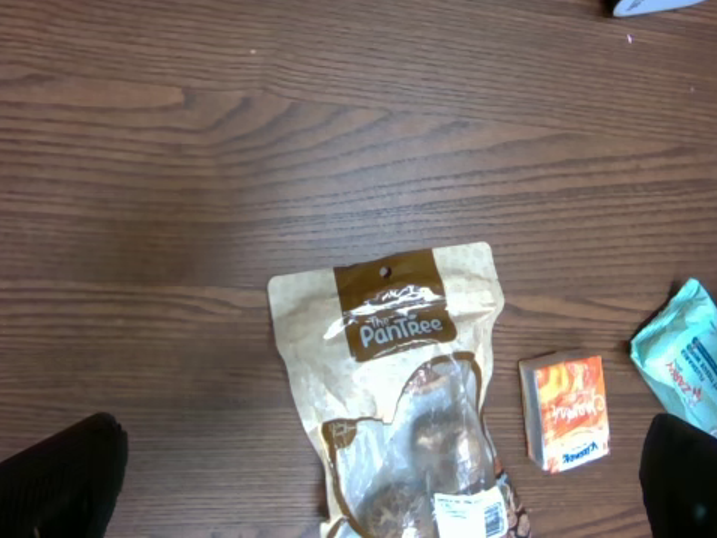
Q1. Is the red packet at pixel column 561, row 378 leftwards compared to the claw? Yes or no?
A1. no

Q2. Does the snack packet at pixel column 698, row 372 appear on the right-hand side relative to the gripper? Yes or no?
A2. yes

Q3. please estimate depth for the snack packet at pixel column 698, row 372
Tell me briefly.
A3. I'd estimate 35.6 cm.

